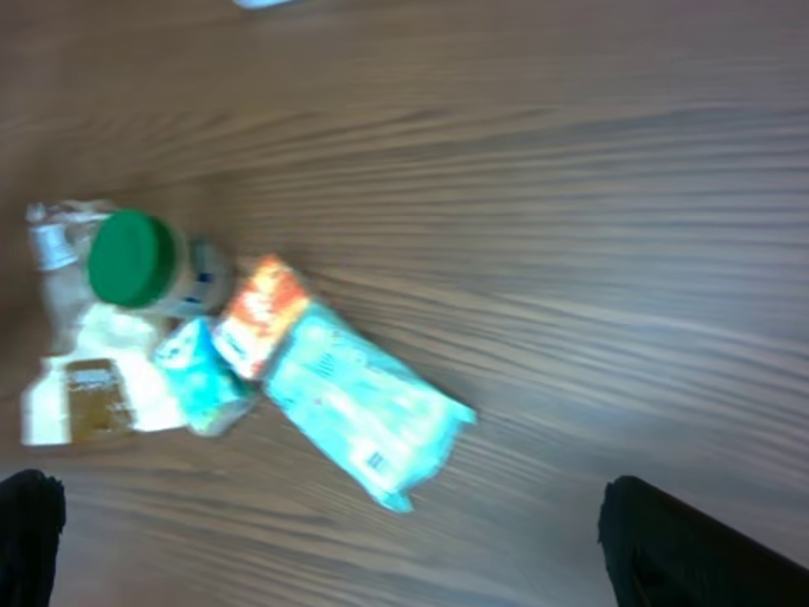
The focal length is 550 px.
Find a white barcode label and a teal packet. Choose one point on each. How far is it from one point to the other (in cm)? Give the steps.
White barcode label: at (56, 253), depth ≈ 46.7 cm
Teal packet: at (371, 413), depth ≈ 33.3 cm
Gap in the image plane ≈ 28.5 cm
Depth gap = 46.7 - 33.3 = 13.4 cm
Straight-line distance = √(gap in the image plane² + depth gap²) = √(28.5² + 13.4²) = 31.5 cm
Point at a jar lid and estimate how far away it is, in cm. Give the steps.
Pixel: (132, 263)
Opposite edges: (122, 306), (145, 214)
Apparent span = √((145 - 122)² + (306 - 214)²) = 95 px
True span ≈ 6.2 cm
Distance = focal length × true span / apparent span = 550 × 6.2 / 95 = 35.9 cm
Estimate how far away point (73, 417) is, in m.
0.448
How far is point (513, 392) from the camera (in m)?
0.320
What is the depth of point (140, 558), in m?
0.421
